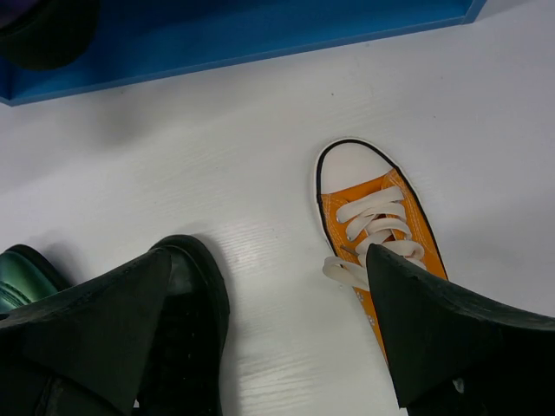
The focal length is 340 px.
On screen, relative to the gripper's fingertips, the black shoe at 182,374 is lower.
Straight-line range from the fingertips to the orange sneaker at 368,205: 13.3cm.
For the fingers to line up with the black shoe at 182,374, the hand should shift 7.1cm to the left.
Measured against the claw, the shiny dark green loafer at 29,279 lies left.
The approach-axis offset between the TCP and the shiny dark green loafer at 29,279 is 7.4cm.
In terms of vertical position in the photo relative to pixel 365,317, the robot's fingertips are further up.
